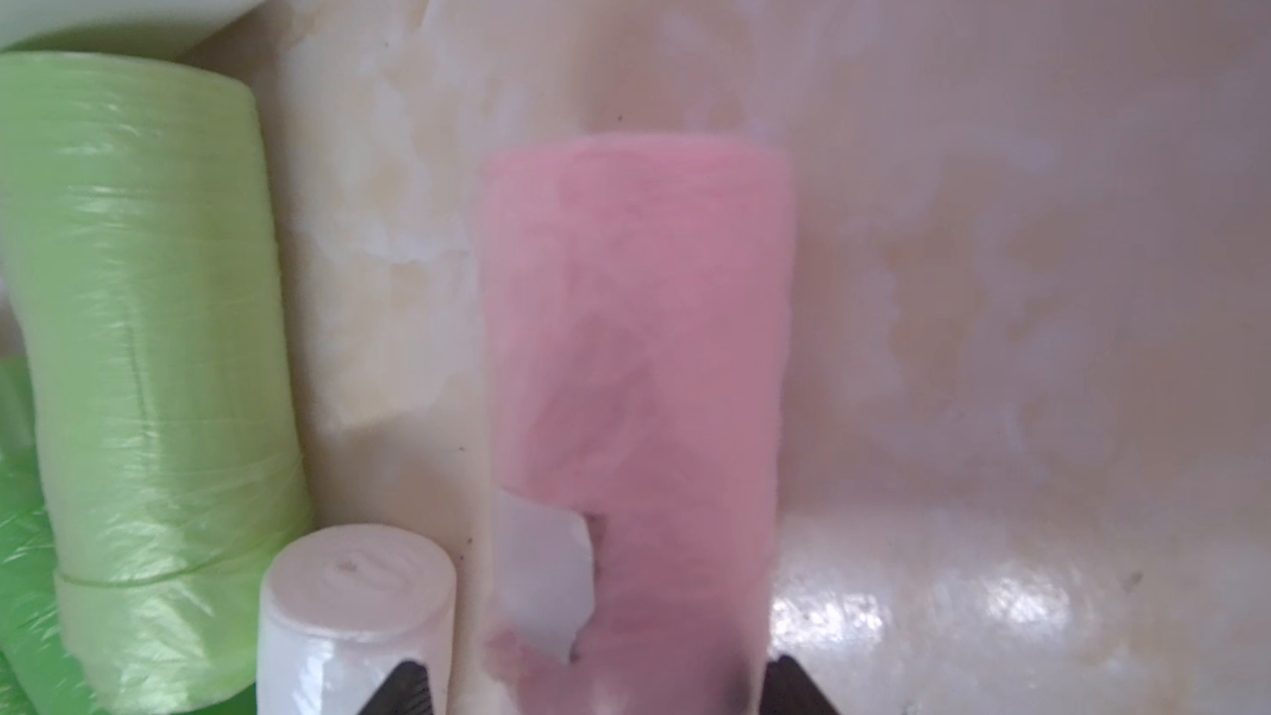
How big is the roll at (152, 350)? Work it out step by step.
Physical size ≈ 13.1 cm
Edges: (111, 57), (202, 705)
Size in pixels = √((202 − 111)² + (705 − 57)²) = 654 px
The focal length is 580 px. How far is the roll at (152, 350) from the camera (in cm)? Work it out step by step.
Depth = focal length × physical size / size in pixels = 580 × 13.1 / 654 = 11.6 cm
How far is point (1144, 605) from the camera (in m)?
0.106
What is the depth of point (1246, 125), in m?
0.091
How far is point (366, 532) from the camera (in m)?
0.152
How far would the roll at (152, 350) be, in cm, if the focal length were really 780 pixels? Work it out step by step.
Depth = focal length × physical size / size in pixels = 780 × 13.1 / 654 = 15.6 cm
